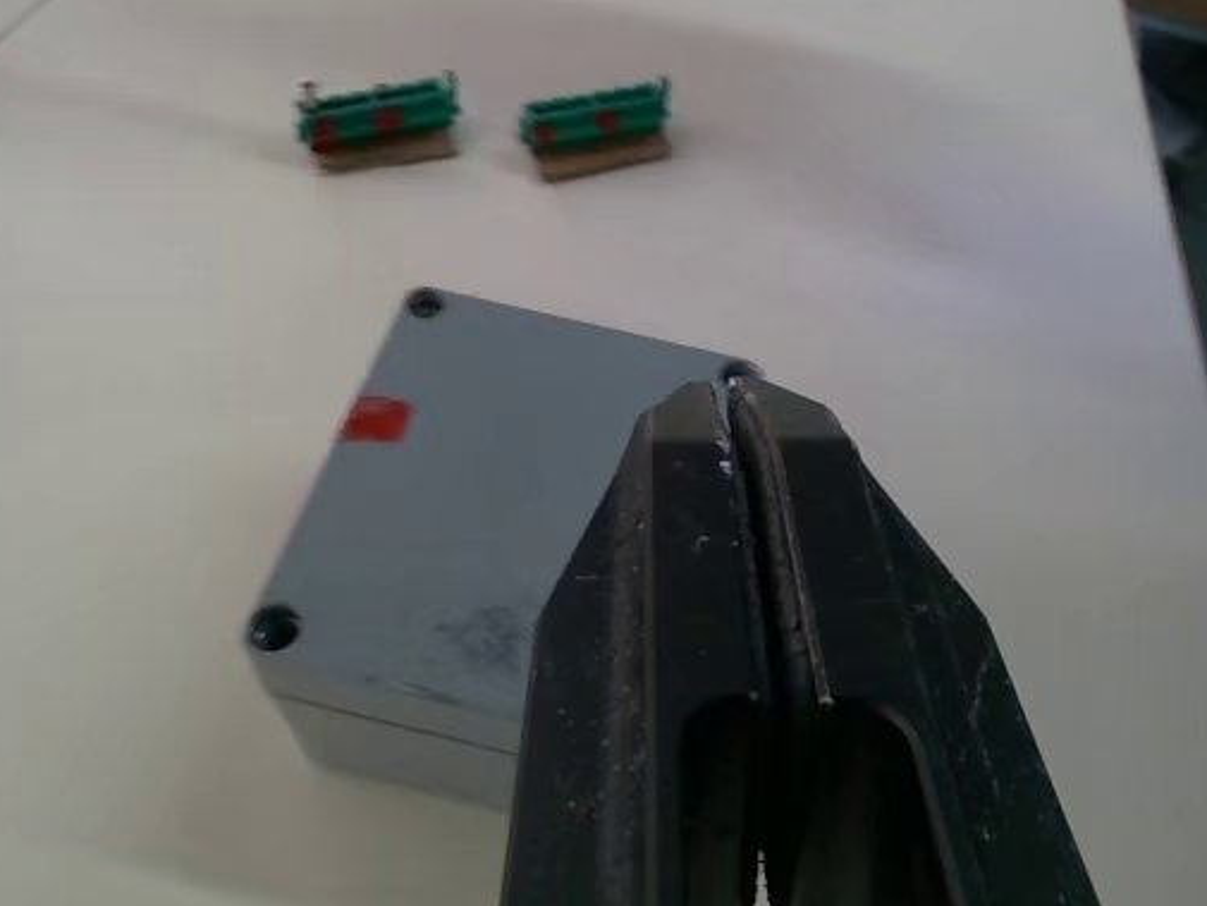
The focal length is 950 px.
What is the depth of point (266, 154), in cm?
27.7
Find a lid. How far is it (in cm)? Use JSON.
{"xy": [495, 527], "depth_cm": 15.2}
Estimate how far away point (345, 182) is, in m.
0.273
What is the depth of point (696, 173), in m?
0.293
